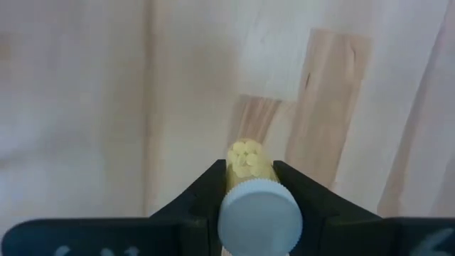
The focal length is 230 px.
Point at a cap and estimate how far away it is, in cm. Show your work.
Location: (259, 220)
Opposite edges: (219, 217), (301, 217)
Size in pixels = 301 − 219 = 82 px
Real size ≈ 2.5 cm
Distance from the camera = focal length × real size / size in pixels = 230 × 2.5 / 82 = 7.0 cm
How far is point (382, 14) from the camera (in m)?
0.148
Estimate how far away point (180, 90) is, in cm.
15.2
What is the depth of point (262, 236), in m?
0.067
